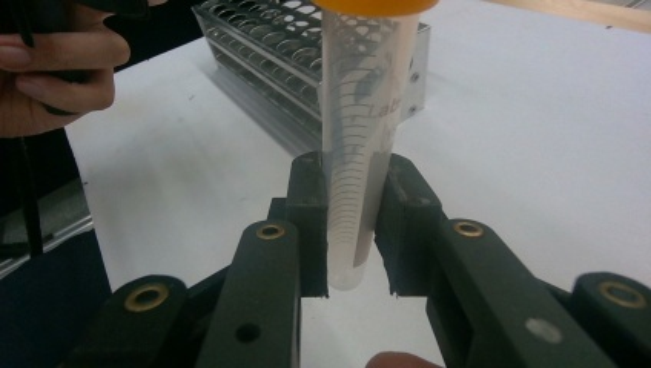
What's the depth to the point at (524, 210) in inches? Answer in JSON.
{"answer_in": 8.3}
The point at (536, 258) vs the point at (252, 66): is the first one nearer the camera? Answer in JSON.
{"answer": true}
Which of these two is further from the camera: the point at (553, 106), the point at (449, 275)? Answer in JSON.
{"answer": "point at (553, 106)"}
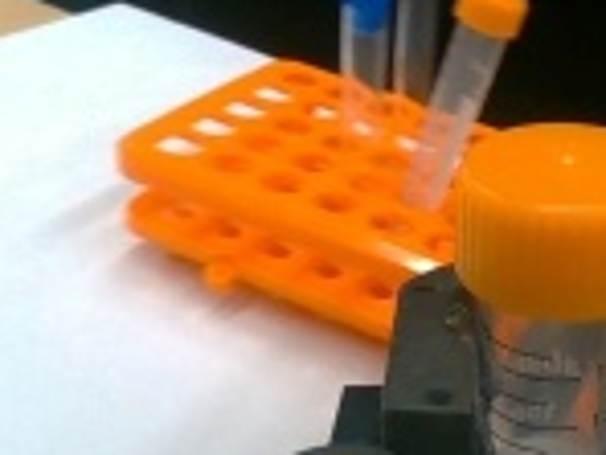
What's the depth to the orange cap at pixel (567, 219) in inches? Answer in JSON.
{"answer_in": 3.2}
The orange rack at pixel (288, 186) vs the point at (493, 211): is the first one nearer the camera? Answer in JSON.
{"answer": false}
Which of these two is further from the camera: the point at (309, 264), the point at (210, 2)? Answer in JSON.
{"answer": "point at (210, 2)"}
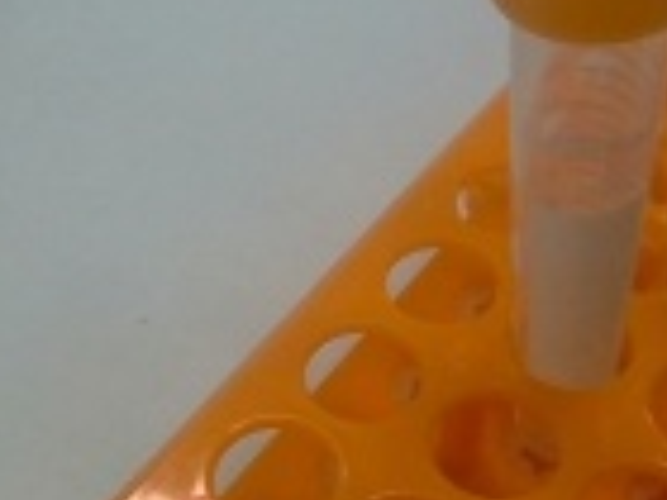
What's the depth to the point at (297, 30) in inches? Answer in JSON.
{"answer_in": 12.3}
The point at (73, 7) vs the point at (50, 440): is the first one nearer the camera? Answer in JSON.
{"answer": false}
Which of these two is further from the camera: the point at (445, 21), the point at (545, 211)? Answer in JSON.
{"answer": "point at (445, 21)"}
